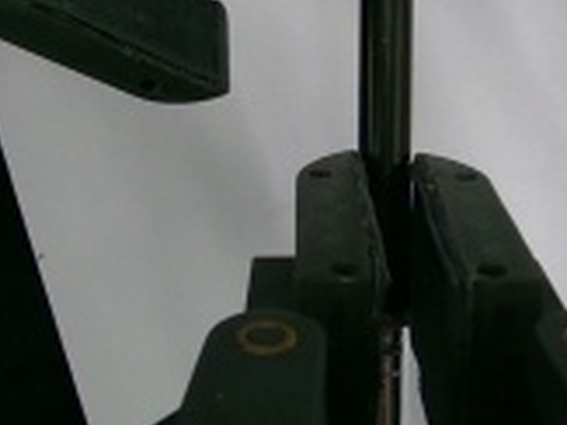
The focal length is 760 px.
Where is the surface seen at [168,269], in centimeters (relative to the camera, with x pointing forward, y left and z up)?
(21.0, 3.1, -1.5)

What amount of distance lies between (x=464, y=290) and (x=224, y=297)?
0.134 meters

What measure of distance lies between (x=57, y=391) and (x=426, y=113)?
0.134m

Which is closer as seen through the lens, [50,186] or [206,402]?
[206,402]

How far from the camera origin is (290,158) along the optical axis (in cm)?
20.3

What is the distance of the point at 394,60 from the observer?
0.087m

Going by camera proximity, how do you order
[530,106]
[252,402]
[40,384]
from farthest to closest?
[40,384]
[530,106]
[252,402]

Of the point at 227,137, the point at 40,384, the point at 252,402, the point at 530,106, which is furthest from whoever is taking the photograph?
the point at 40,384

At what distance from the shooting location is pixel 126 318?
0.694ft

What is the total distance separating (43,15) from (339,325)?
0.222 ft

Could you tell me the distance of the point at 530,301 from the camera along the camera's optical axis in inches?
2.96

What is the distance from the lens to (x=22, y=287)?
237 millimetres

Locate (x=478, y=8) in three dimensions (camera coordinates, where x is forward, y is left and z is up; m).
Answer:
(0.192, -0.051, 0.053)

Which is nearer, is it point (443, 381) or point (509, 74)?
point (443, 381)

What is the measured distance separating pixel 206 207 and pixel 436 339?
0.131 metres

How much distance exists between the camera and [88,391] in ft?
0.698

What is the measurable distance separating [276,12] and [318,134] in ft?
0.120

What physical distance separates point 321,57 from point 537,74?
0.186 ft

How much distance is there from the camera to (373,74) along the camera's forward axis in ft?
0.289

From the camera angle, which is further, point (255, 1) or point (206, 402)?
point (255, 1)

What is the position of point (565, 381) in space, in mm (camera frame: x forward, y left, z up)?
(65, -24, -14)

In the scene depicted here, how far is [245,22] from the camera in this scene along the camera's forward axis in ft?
0.686

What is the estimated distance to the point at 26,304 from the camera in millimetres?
235
